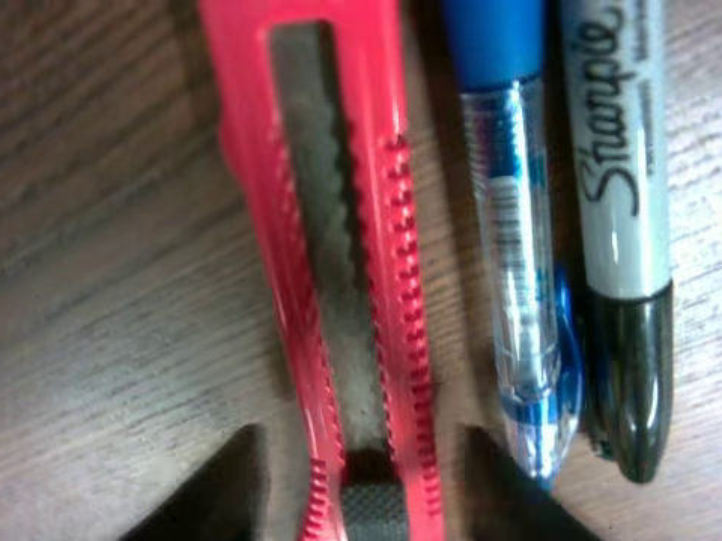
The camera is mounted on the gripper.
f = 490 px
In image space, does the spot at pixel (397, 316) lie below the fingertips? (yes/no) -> No.
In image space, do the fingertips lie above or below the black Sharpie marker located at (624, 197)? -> The fingertips appear below the black Sharpie marker located at (624, 197) in the shot.
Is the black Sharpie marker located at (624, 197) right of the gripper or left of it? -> I'm going with right.
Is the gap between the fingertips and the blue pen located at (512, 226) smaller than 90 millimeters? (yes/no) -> Yes
